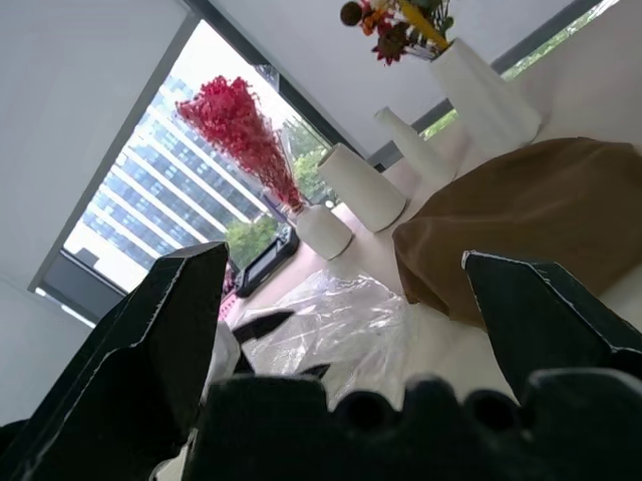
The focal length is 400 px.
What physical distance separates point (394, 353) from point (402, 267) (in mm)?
89

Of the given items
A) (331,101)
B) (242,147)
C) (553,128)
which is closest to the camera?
(553,128)

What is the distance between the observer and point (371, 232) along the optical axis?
0.588 metres

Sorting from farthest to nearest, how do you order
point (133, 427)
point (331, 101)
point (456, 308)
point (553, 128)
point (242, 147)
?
point (331, 101), point (242, 147), point (553, 128), point (456, 308), point (133, 427)

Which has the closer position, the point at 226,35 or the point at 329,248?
the point at 329,248

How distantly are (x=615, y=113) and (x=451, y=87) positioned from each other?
6.30 inches

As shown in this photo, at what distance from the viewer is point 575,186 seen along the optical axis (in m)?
0.272

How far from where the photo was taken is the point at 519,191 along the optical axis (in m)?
0.336

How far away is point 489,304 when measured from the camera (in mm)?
94

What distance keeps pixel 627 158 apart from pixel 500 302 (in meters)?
0.248

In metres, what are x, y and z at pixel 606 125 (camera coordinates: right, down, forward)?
(0.249, -0.098, 0.338)

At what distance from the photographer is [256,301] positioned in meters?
0.777

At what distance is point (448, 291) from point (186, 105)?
16.87 inches

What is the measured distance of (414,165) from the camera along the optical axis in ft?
1.741

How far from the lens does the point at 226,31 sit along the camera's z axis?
977 mm

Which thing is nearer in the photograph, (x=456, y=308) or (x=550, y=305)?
(x=550, y=305)

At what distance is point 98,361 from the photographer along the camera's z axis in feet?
0.183

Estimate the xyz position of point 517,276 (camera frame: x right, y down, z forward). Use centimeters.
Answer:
(4.1, 0.7, 8.1)

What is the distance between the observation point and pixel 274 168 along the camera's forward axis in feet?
1.997

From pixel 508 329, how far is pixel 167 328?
0.069 meters

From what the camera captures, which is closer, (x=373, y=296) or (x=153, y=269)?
(x=153, y=269)

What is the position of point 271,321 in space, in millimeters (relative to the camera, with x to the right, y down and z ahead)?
(-42, 76, 372)

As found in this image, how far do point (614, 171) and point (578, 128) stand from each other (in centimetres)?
13.4
